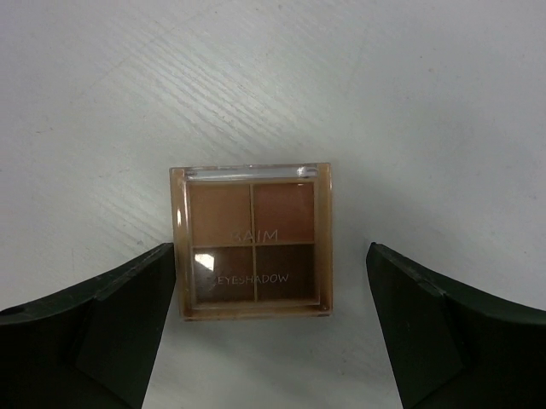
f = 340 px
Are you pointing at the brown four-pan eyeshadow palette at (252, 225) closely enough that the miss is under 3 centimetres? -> Yes.
